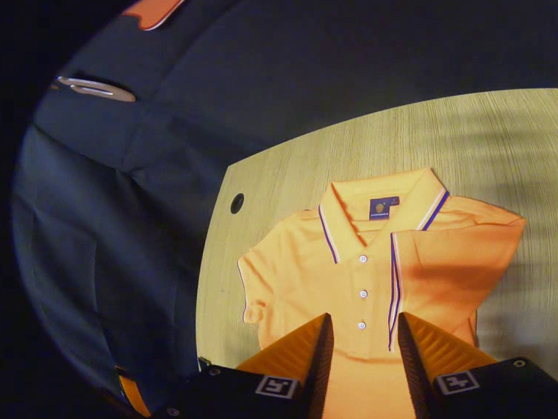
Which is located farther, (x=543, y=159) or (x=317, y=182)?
(x=317, y=182)

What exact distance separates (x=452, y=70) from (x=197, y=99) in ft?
1.344

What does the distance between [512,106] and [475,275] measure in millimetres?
253

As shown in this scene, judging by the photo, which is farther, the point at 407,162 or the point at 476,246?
the point at 407,162

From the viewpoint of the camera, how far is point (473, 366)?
51mm

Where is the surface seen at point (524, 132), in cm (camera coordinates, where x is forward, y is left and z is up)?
(14.3, -26.4, 11.1)

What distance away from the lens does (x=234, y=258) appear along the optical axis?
1.519ft

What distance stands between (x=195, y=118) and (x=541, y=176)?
56.4 centimetres

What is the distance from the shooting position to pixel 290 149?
0.469 meters

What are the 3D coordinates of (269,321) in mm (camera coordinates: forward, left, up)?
(325, 26, -189)

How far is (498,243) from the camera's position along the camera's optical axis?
0.456 ft

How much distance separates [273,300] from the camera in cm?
33.0

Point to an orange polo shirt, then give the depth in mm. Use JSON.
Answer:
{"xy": [326, 277], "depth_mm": 273}

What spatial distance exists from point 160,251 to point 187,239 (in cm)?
14.2

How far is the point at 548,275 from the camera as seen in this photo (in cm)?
9.2

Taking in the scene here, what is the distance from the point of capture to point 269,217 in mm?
424

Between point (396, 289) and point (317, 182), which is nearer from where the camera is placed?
point (396, 289)

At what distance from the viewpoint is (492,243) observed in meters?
0.143
